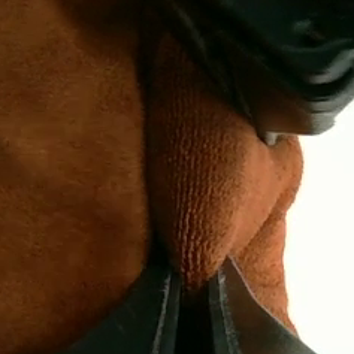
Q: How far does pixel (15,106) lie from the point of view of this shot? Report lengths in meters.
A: 0.112 meters
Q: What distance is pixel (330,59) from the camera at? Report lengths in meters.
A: 0.068 meters
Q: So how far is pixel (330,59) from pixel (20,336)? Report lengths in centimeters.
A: 7.8 centimeters
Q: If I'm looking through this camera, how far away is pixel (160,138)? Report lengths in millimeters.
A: 134 millimeters
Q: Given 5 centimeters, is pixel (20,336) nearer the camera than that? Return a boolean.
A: false
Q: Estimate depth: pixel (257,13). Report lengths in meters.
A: 0.071 meters
